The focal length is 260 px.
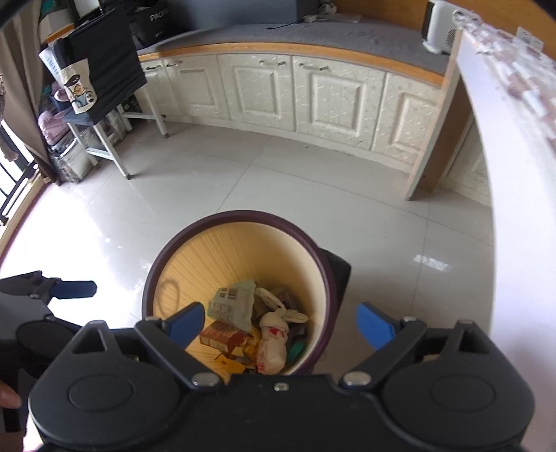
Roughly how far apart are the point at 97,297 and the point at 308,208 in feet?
3.17

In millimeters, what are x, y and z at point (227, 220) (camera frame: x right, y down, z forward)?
(-82, -30, 367)

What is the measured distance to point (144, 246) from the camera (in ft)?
3.17

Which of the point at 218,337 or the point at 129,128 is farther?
the point at 129,128

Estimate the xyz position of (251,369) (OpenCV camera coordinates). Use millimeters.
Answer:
(-59, 229, 421)

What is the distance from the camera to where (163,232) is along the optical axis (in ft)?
3.26

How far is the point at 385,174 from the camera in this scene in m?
1.06

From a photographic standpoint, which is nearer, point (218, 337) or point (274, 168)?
point (218, 337)

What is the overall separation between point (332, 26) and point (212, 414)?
3.920ft

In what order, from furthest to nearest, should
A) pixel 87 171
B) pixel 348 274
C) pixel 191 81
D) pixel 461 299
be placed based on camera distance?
1. pixel 87 171
2. pixel 191 81
3. pixel 461 299
4. pixel 348 274

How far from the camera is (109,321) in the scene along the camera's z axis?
81.4 cm

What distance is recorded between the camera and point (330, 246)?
91.2 cm

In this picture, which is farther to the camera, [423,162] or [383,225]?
[383,225]

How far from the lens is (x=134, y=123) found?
144.6 centimetres

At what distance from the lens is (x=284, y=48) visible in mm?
756

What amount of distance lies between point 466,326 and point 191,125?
5.237ft

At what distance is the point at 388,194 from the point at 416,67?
1.754ft

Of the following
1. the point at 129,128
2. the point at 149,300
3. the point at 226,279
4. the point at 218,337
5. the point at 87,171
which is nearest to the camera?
the point at 149,300

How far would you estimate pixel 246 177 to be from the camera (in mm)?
1102

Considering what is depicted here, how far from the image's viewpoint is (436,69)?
0.60 m

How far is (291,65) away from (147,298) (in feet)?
3.10

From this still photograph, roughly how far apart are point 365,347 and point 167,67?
1.53 m

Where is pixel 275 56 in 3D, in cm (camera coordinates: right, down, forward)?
(-3.7, -71.6, 81.9)
